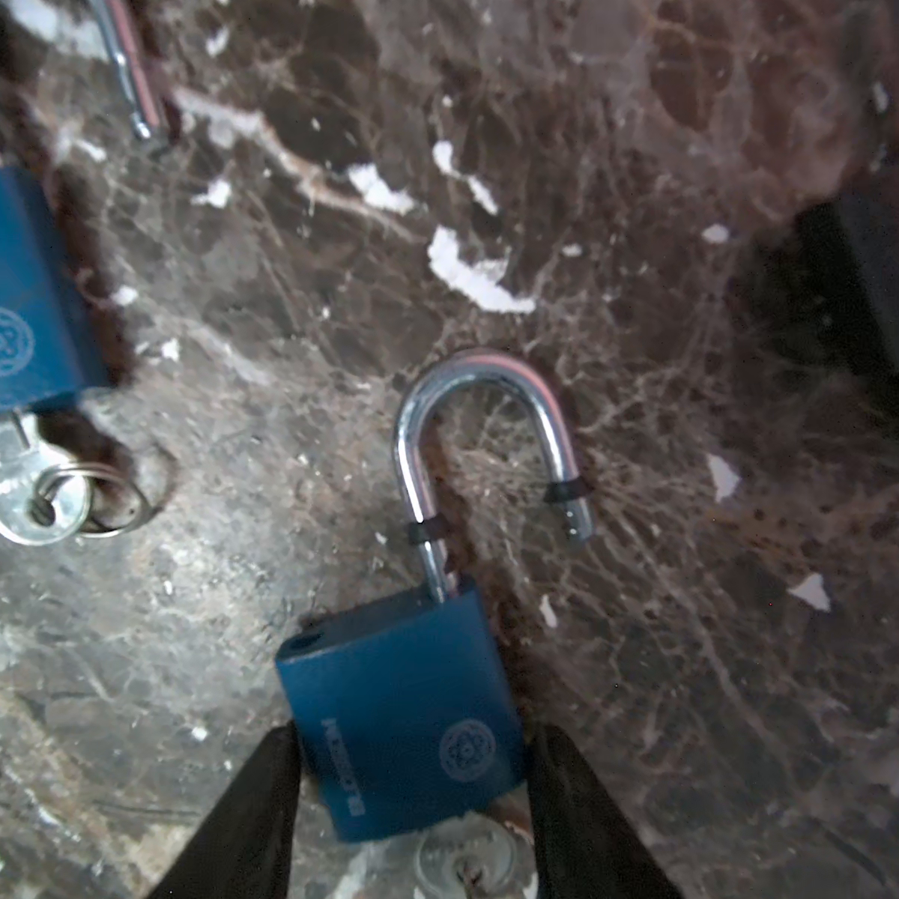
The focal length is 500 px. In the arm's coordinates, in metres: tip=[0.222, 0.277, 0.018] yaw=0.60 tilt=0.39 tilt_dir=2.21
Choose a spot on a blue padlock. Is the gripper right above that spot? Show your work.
Blue padlock: at (409, 723)
Going straight down, the gripper lands at: (402, 754)
Gap right in the image ~ 0.001 m
Gap up in the image ~ 0.010 m
Image right, in the arm's axes = (cos(yaw), sin(yaw)) = (cos(0.60), sin(0.60)) = (0.825, 0.565)
Image up, in the arm's axes = (-sin(yaw), cos(yaw)) = (-0.565, 0.825)
Move = gap right * image right + gap up * image up = 0.001 * (0.825, 0.565) + 0.010 * (-0.565, 0.825) = (-0.005, 0.009) m
New position = tip + move = (0.222, 0.277) + (-0.005, 0.009) = (0.217, 0.286) m
Length of the move = sqrt((-0.005)**2 + 0.009**2) = 0.010 m
Lined up (within 0.02 m)? 0.010 < 0.02, so yes
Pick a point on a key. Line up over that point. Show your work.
Key: at (34, 498)
Going straight down, the gripper lands at: (402, 754)
Gap right in the image ~ -0.064 m
Gap up in the image ~ 0.046 m
Image right, in the arm's axes = (cos(yaw), sin(yaw)) = (cos(0.60), sin(0.60)) = (0.825, 0.565)
Image up, in the arm's axes = (-sin(yaw), cos(yaw)) = (-0.565, 0.825)
Move = gap right * image right + gap up * image up = -0.064 * (0.825, 0.565) + 0.046 * (-0.565, 0.825) = (-0.079, 0.002) m
New position = tip + move = (0.222, 0.277) + (-0.079, 0.002) = (0.143, 0.279) m
Length of the move = sqrt((-0.079)**2 + 0.002**2) = 0.079 m
Already lined up (within 0.02 m)? 0.079 >= 0.02, so no
